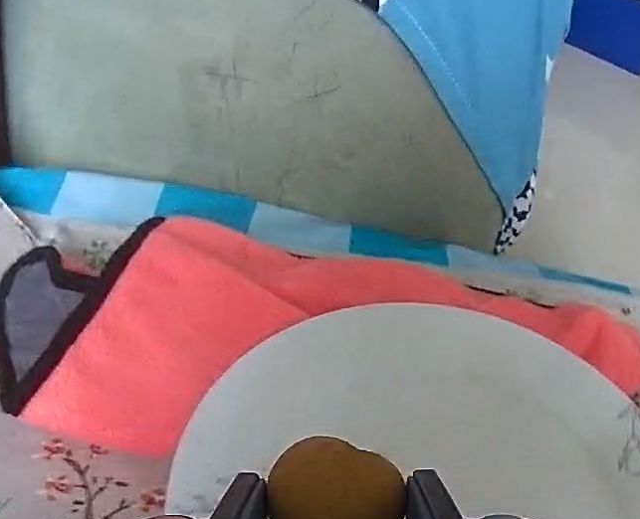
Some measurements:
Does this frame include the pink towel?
yes

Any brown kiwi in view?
yes

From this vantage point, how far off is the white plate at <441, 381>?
0.302 m

